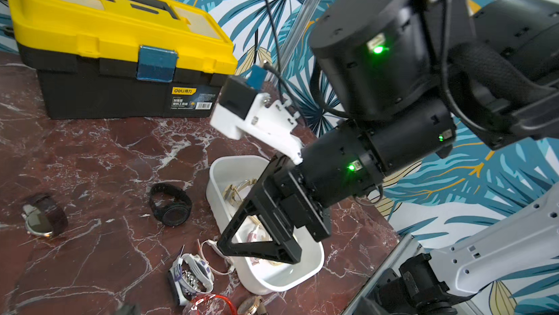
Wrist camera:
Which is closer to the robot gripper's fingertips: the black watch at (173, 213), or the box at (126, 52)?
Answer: the black watch
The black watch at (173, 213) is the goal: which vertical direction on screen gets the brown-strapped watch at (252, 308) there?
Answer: up
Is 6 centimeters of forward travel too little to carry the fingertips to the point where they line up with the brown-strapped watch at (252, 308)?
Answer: yes
